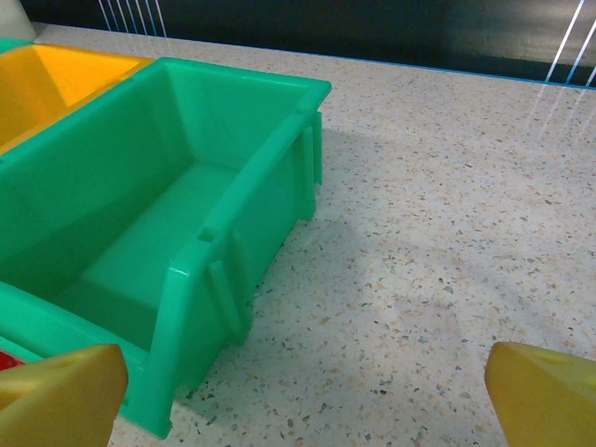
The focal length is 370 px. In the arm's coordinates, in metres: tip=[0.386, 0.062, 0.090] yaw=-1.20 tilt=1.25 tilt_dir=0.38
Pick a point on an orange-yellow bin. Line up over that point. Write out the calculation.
Orange-yellow bin: pixel (47, 79)
Where the gripper would land: below the picture
Error right in the picture ~ -0.201 m
Error up in the picture ~ 0.241 m
Picture right, in the arm's axes = (cos(yaw), sin(yaw)) = (cos(-1.20), sin(-1.20)) = (0.362, -0.932)
Picture up, in the arm's axes = (-sin(yaw), cos(yaw)) = (0.932, 0.362)
Move = error right * picture right + error up * picture up = -0.201 * (0.362, -0.932) + 0.241 * (0.932, 0.362) = (0.152, 0.275) m
New position = tip + move = (0.386, 0.062) + (0.152, 0.275) = (0.538, 0.337) m
Distance to move = sqrt(0.152**2 + 0.275**2) = 0.314 m
Lined up before moving (within 0.02 m)? 0.314 >= 0.02, so no
